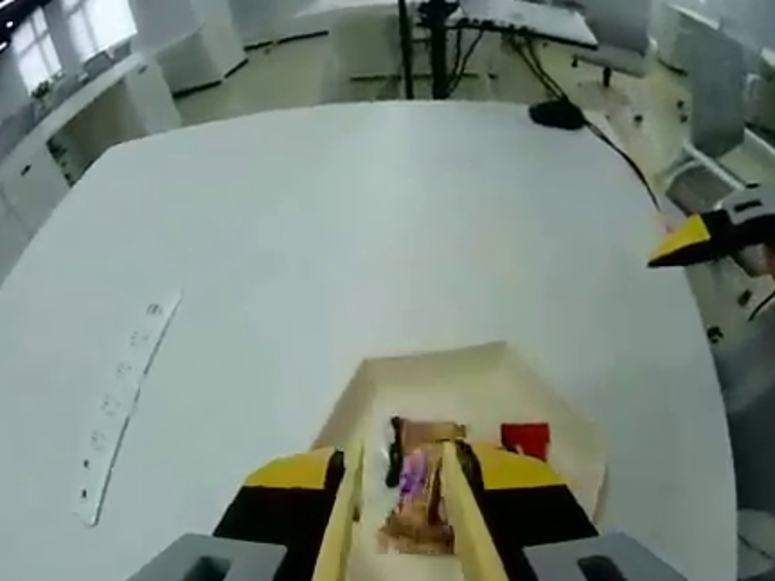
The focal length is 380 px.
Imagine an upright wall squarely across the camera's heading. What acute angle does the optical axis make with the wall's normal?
51°
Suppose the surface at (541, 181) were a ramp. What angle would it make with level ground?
0°
